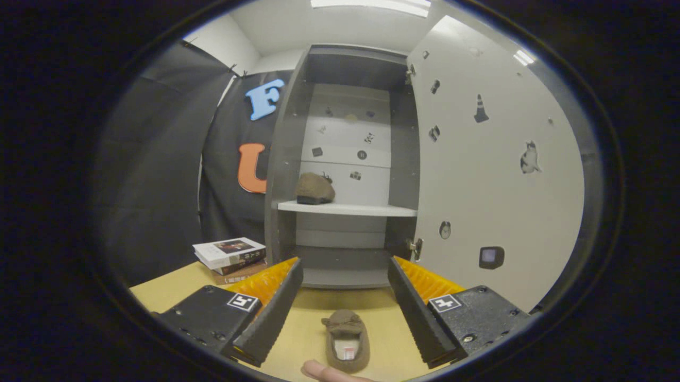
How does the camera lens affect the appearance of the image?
The wide-angle fisheye lens bends straight lines and leaves a dark border around the rounded view.
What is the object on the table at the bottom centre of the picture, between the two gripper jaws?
It is a brown slipper-style shoe with a bow on top.
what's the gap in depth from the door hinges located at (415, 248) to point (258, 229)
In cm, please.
42.4 cm, approximately.
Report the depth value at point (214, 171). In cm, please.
About 78.8 cm.
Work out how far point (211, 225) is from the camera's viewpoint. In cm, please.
I'd estimate 77.9 cm.
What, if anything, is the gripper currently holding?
Nothing; the jaws are open.
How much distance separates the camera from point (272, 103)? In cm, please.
About 84.9 cm from the camera.
